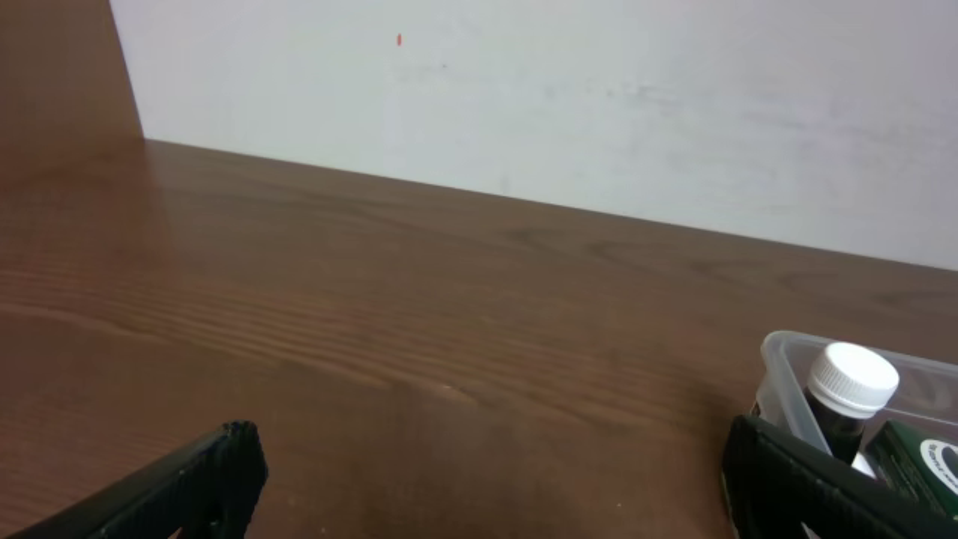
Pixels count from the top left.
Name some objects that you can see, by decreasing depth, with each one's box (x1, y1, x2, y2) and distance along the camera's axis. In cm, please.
clear plastic container: [756, 331, 958, 455], 25.5 cm
dark green box: [865, 421, 958, 520], 23.0 cm
bottle with white cap: [805, 343, 900, 464], 20.6 cm

